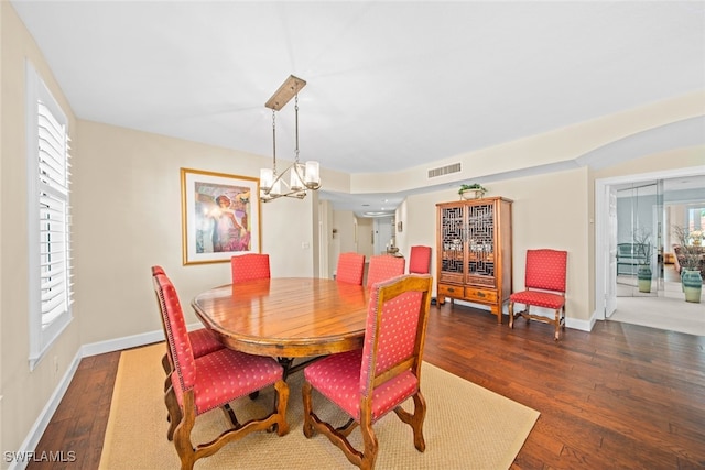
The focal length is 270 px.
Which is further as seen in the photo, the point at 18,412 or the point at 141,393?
the point at 141,393

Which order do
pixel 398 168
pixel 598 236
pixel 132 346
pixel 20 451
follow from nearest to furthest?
pixel 20 451 < pixel 132 346 < pixel 598 236 < pixel 398 168

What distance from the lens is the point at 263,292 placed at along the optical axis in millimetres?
2443

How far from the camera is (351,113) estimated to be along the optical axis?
275 centimetres

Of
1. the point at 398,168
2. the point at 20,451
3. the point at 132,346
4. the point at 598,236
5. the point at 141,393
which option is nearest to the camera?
the point at 20,451

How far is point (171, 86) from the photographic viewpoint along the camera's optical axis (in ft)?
7.30

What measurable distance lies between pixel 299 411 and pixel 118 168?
10.3ft

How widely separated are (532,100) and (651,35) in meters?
0.82

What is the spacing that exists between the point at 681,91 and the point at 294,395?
413cm

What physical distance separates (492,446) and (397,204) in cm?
580

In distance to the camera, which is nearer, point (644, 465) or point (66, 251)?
point (644, 465)

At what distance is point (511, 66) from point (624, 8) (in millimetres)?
594

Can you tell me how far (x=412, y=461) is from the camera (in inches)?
59.1

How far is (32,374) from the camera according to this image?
1.65 m

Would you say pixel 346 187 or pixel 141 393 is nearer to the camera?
pixel 141 393

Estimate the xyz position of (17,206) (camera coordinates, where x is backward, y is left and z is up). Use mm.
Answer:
(-1532, 1909, 163)

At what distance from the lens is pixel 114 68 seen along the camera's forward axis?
78.5 inches

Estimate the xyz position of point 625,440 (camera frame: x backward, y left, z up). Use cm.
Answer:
(-164, -166, -125)

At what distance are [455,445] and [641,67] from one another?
9.74 ft

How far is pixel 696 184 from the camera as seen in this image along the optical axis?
207 inches

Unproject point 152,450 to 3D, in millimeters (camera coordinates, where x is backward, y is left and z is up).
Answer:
(-1579, 1173, -1266)

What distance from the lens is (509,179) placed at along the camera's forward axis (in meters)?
4.14

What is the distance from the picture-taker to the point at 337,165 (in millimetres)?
4652
